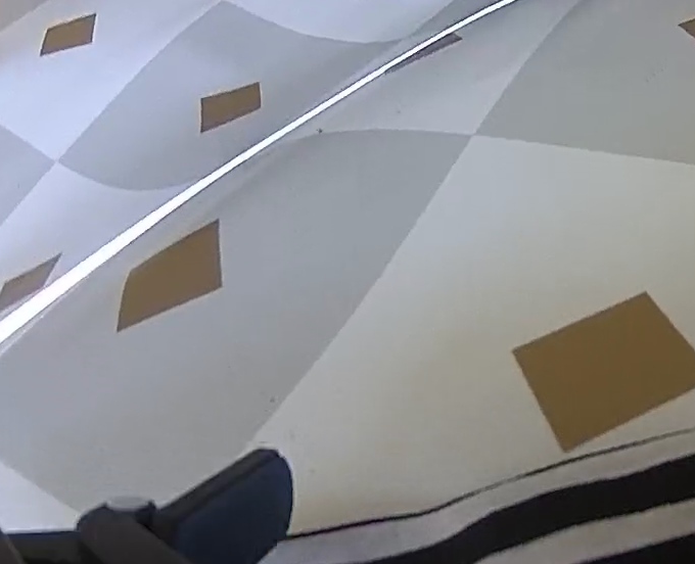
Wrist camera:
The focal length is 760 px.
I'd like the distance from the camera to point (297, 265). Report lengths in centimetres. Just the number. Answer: 28.2
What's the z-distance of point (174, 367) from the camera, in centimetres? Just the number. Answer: 26.6
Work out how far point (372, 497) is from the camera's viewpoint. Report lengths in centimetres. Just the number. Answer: 18.7
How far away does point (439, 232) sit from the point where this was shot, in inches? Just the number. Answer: 10.3
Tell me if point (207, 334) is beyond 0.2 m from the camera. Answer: Yes
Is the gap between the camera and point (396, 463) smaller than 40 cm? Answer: Yes
